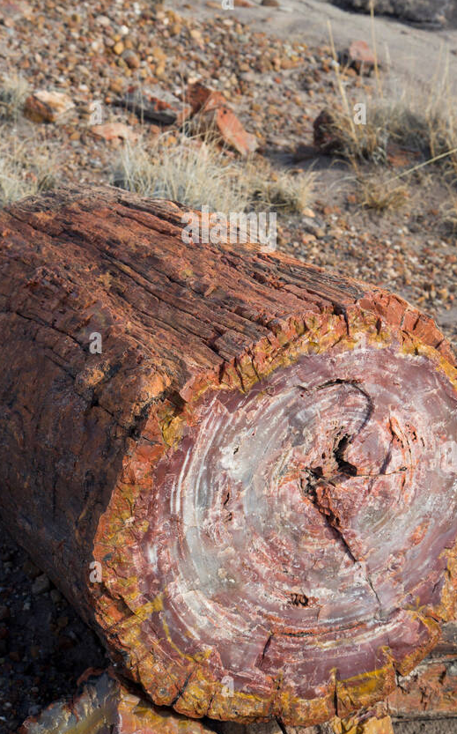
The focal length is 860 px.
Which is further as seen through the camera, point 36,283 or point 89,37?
point 89,37

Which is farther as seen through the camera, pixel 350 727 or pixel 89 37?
pixel 89 37

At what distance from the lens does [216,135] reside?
212 inches

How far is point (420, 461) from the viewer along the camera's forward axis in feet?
6.84

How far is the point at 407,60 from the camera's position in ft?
25.2

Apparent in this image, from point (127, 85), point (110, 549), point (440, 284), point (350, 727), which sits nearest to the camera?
point (110, 549)

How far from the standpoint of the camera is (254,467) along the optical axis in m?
1.92

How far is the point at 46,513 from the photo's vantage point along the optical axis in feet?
6.95

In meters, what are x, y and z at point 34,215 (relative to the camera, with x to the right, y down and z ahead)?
(-0.62, -0.48, 2.70)

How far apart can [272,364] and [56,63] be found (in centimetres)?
504

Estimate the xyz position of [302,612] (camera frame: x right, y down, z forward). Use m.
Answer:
(0.17, 0.57, 2.06)

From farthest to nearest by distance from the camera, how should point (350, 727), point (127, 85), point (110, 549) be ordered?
point (127, 85) > point (350, 727) > point (110, 549)

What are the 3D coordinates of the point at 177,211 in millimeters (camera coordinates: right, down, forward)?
(-164, -500, 2709)

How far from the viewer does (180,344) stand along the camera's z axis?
6.34 feet

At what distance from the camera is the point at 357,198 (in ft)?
16.8

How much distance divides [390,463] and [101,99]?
4.59m

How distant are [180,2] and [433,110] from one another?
329 cm

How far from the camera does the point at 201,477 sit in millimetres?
1878

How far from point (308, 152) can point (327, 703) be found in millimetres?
4151

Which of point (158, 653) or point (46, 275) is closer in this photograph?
point (158, 653)

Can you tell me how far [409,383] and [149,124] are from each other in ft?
13.4

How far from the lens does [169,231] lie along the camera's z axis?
2.52 m

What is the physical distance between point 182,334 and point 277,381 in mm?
252
